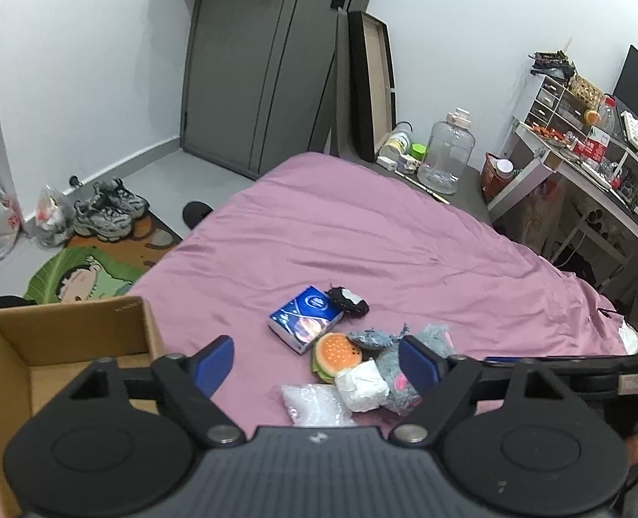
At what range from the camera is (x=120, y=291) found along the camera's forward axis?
82.8 cm

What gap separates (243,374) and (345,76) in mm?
700

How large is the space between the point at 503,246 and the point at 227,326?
55.6cm

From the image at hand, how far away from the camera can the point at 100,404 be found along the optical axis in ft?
0.20

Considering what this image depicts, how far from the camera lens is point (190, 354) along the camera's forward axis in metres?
0.30

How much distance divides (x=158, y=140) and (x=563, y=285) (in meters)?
1.68

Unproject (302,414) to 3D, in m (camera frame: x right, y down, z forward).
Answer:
(-0.015, 0.142, 0.268)

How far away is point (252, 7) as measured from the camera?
3.222 feet

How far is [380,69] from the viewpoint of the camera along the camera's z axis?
90.5cm

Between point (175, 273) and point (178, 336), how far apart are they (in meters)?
0.09

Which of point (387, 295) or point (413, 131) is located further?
point (413, 131)

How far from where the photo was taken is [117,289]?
2.727 feet

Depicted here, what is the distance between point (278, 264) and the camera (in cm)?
42.0

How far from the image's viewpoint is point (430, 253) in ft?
1.71

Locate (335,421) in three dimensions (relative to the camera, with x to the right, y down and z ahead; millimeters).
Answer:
(15, 149, 268)

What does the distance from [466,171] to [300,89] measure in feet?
2.29

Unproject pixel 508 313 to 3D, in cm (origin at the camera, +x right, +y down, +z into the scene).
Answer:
(31.1, 8.7, 45.4)

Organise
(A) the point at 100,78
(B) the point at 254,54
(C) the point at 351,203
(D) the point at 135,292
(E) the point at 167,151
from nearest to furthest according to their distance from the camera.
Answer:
(D) the point at 135,292 → (C) the point at 351,203 → (A) the point at 100,78 → (B) the point at 254,54 → (E) the point at 167,151

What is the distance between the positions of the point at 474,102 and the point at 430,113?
0.17 metres

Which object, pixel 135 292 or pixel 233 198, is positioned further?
pixel 233 198

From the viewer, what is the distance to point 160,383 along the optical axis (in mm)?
78

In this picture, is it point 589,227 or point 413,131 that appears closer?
point 589,227

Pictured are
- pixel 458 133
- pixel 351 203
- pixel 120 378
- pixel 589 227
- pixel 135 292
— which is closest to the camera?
pixel 120 378
